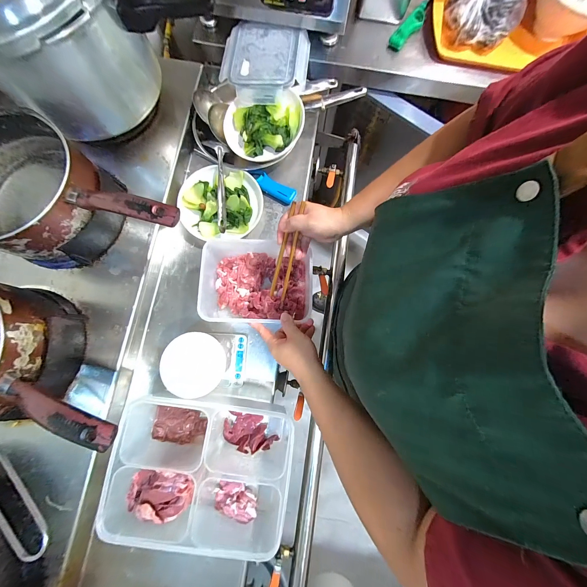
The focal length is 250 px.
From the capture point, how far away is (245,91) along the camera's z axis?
0.55 meters

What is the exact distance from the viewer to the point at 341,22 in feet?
1.81

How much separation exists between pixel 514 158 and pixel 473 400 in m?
0.17

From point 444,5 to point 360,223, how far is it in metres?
0.68

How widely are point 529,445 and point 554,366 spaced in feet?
0.14

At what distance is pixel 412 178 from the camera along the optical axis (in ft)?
0.82

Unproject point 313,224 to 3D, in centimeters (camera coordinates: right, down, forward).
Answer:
(3.1, -10.8, 38.5)

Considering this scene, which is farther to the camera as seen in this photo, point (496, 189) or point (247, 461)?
point (247, 461)

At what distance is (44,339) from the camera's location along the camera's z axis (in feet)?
1.31

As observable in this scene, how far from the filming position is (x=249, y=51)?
1.854 feet

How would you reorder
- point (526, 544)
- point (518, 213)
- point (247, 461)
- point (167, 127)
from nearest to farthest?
point (526, 544)
point (518, 213)
point (247, 461)
point (167, 127)

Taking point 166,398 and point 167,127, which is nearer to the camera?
point 166,398

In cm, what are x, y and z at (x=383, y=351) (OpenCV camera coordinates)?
(7.1, 4.6, 19.5)

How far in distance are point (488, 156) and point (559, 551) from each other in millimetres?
243

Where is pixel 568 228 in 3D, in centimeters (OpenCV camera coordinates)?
(17.6, -4.1, 15.8)

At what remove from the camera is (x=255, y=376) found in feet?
1.69

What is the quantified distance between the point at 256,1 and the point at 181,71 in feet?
0.71

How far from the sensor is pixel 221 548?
0.39 meters

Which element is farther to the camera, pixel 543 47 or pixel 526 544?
pixel 543 47

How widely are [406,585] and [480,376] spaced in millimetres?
237

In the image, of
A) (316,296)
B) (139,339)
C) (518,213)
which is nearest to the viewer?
(518,213)

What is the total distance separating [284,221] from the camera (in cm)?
41.3

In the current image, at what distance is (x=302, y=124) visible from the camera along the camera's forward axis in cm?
55.2
